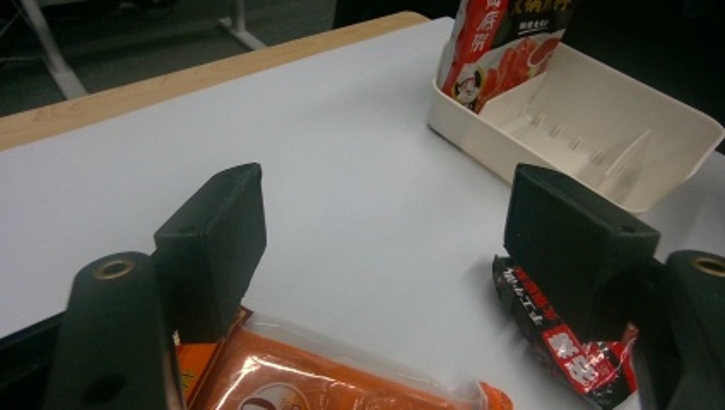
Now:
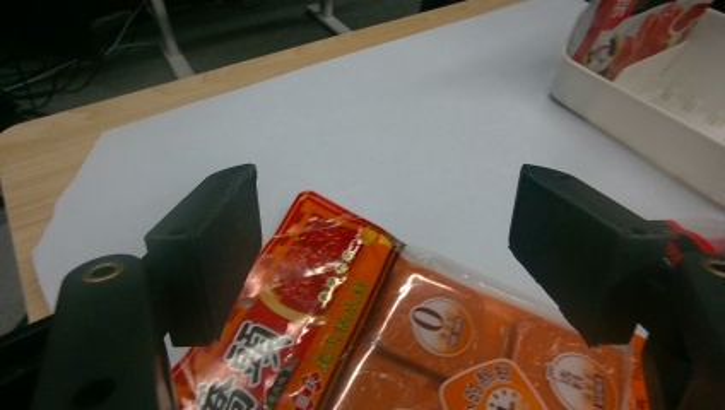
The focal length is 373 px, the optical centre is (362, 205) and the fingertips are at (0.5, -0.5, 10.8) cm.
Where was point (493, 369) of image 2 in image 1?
out of view
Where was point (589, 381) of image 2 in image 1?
out of view
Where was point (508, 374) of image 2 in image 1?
out of view
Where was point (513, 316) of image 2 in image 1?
[364, 393]
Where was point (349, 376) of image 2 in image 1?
out of view
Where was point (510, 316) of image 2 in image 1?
[360, 394]
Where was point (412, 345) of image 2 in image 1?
out of view
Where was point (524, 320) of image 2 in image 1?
[373, 396]
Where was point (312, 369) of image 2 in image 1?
out of view
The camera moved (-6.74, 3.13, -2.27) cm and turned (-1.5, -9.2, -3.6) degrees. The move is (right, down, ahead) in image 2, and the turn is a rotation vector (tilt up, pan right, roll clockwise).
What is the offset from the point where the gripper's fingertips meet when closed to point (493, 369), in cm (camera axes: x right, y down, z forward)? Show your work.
Same point in image 1: out of view, so can't triangulate
Depth ≈ 20.3 cm
Right of the camera = (x - centre x) × depth / focal length = (493 - 362) × 20.3 / 373 = 7.1 cm
Down from the camera = (y - centre y) × depth / focal length = (369 - 205) × 20.3 / 373 = 8.9 cm
Offset = (right, down, depth) - fingertips = (7.1, 8.9, 20.3) - (0.5, -0.5, 10.8) = (6.6, 9.4, 9.5) cm
Between the fingers? no
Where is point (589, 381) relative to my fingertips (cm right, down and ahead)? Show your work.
Same point in image 1: out of view, so can't triangulate
Depth ≈ 20.2 cm
Right of the camera ≈ 12.4 cm
Down from the camera ≈ 9.7 cm
Offset = (right, down, depth) - fingertips = (12.4, 9.7, 20.2) - (0.5, -0.5, 10.8) = (11.9, 10.2, 9.4) cm
Between the fingers? no
